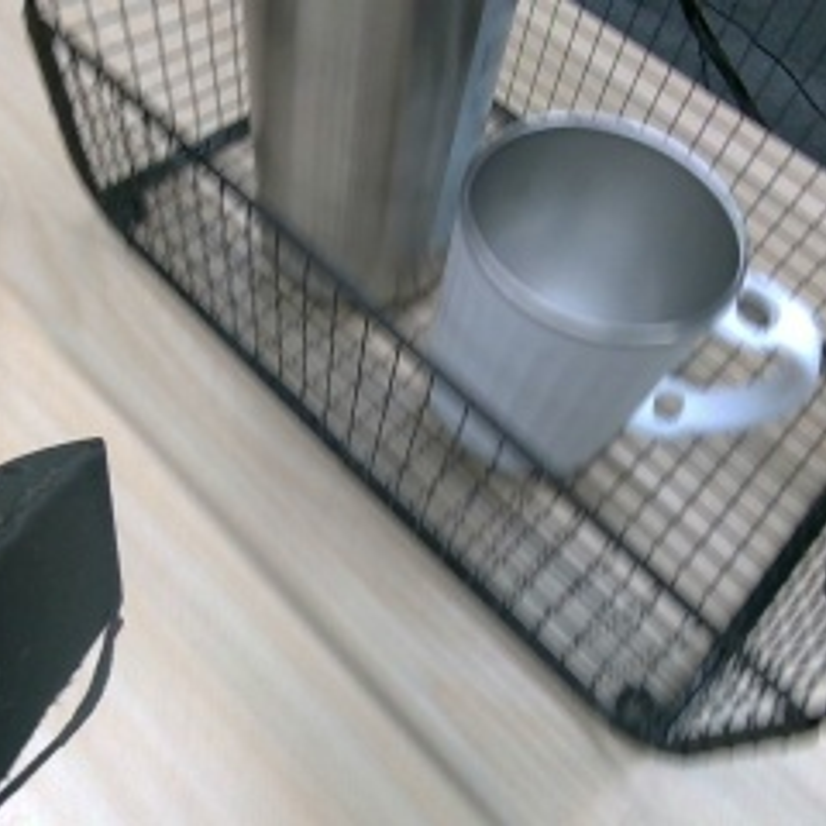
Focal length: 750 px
For the mug near <617, 180>, the width is 4.0 in.
In this image, the depth of the mug near <617, 180> is roughly 9.8 in.
